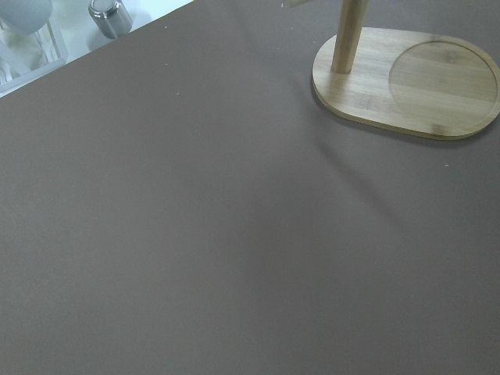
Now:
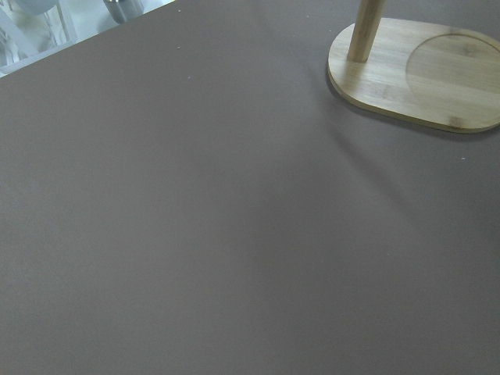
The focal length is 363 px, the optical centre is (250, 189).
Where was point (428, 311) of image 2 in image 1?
[415, 317]
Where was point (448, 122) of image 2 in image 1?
[430, 130]
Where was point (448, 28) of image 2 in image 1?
[429, 35]
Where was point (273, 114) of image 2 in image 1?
[260, 128]
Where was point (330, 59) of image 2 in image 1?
[315, 71]
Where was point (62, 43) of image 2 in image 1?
[54, 60]
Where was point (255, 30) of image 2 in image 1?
[240, 44]
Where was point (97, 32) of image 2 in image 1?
[88, 50]
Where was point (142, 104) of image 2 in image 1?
[133, 122]
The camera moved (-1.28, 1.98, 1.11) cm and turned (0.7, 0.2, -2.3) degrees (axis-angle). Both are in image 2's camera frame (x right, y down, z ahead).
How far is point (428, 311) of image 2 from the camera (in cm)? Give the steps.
In image 1: (415, 317)
Lens distortion: small
Without the rotation = (415, 317) rotated by (-0.7, -0.2, 2.3) degrees = (409, 328)
Disparity in x = 409 - 428 = -19 px
Pixels from centre = 409 - 250 = 159 px
Depth = (focal length * move right - pixels from centre * move ahead) / disparity = (363 * (-1.28) - 159 * 1.11) / (-19) = (-464.64 - 176.49) / (-19) = -641.13 / (-19) = 33.7 cm
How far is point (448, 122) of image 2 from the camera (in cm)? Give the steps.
In image 1: (430, 130)
Lens distortion: small
Without the rotation = (430, 130) rotated by (-0.7, -0.2, 2.3) degrees = (430, 142)
Disparity in y = 142 - 122 = 20 px
Pixels from centre = 142 - 189 = -47 px
Depth = (focal length * move down - pixels from centre * move ahead) / disparity = (363 * 1.98 - (-47) * 1.11) / 20 = (718.74 - (-52.17)) / 20 = 770.91 / 20 = 38.5 cm
